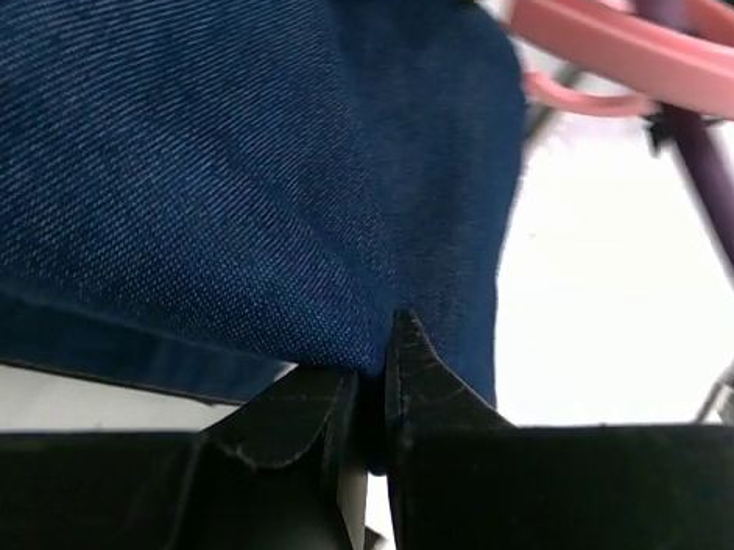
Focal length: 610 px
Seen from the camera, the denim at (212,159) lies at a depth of 13.7 cm.
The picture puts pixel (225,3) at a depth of 13.9 cm.
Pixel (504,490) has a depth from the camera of 3.1 cm.
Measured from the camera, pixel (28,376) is 28.7 cm away.
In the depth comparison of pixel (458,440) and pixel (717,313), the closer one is pixel (458,440).
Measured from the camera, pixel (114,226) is 12.2 cm away.
